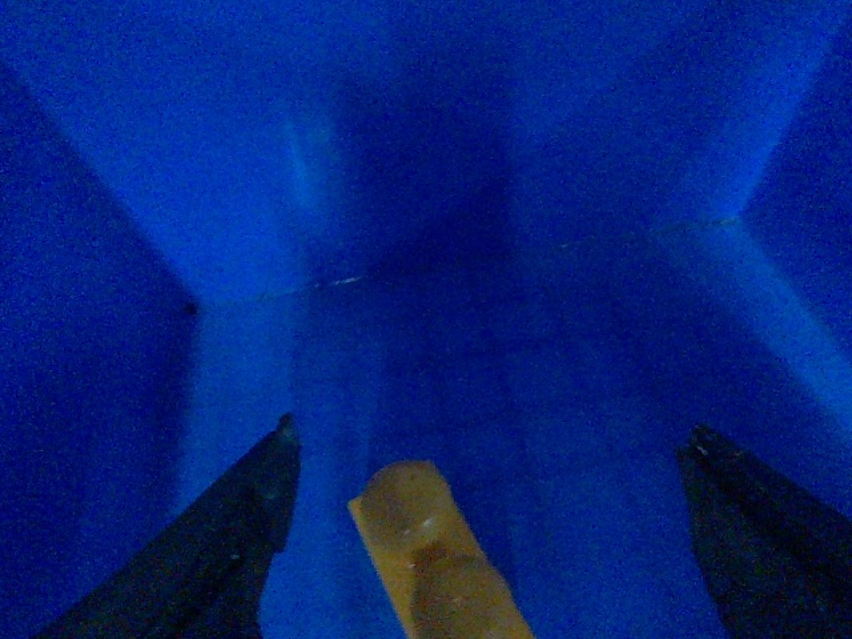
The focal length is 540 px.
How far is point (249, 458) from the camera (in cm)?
8.7
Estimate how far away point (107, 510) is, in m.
0.20
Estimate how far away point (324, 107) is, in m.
0.21
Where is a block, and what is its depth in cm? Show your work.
Pixel: (433, 561)
Endpoints: (386, 590), (477, 543)
Size in the image = sqrt((477 - 386)^2 + (590 - 543)^2) = 102 px
True size ≈ 3.0 cm
Distance from the camera = focal length * true size / size in the image = 540 * 3.0 / 102 = 15.9 cm
